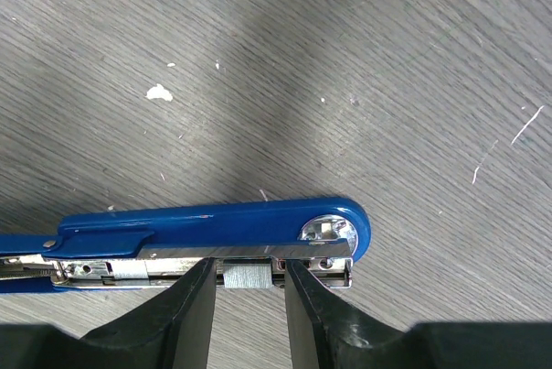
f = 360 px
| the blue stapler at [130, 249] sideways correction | left 2.1 inches |
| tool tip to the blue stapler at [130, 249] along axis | 0.4 inches |
